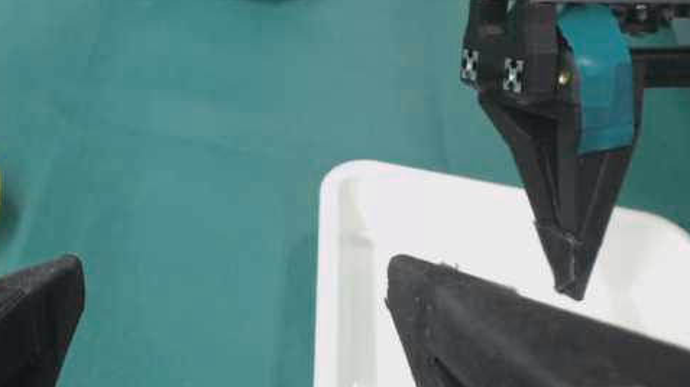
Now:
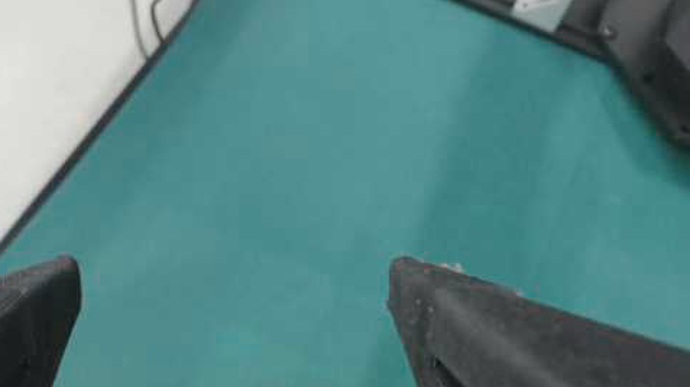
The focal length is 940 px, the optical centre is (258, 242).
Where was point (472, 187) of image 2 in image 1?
[29, 9]
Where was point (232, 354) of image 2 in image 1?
out of view
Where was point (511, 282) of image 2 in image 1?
[68, 60]
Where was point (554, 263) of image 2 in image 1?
[101, 45]
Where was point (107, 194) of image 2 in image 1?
out of view
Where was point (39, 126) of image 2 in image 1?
out of view
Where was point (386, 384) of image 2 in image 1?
out of view
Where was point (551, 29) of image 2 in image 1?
out of view
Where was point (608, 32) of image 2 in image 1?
out of view
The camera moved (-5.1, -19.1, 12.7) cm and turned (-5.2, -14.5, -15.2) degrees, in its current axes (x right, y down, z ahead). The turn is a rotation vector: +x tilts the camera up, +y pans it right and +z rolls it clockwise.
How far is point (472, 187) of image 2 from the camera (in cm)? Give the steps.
Match in image 1: (29, 9)
Lens distortion: small
With the camera's turn undone = (29, 9) rotated by (5.2, 14.5, 15.2) degrees = (346, -99)
Shift in y = -99 - 187 = -286 px
Pixels from centre = -99 - 242 = -341 px
Depth = (focal length * move down - pixels from centre * move ahead) / shift = (940 * (-19.1) - (-341) * 12.7) / (-286) = (-17954 - (-4330.7)) / (-286) = -13623.3 / (-286) = 47.6 cm
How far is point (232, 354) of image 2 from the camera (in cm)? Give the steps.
Match in image 1: out of view, so can't triangulate
Depth: about 40.3 cm
